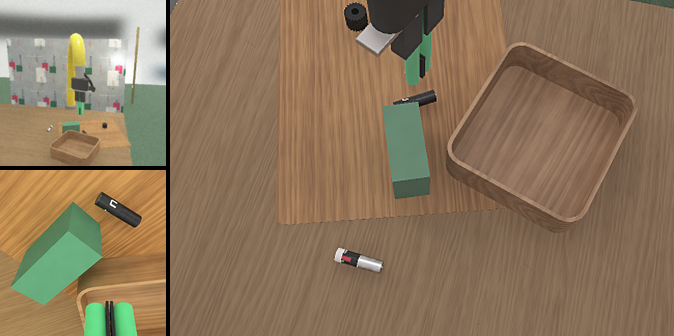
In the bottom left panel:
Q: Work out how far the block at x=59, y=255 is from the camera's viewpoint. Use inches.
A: 7.2 in
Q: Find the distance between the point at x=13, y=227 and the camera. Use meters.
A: 0.237 m
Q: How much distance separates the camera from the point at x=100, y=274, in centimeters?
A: 23.7 cm
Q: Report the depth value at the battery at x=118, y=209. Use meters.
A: 0.205 m
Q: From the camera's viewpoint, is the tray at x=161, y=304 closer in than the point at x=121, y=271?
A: no
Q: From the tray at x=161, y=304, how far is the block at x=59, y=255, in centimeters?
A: 19.6 cm
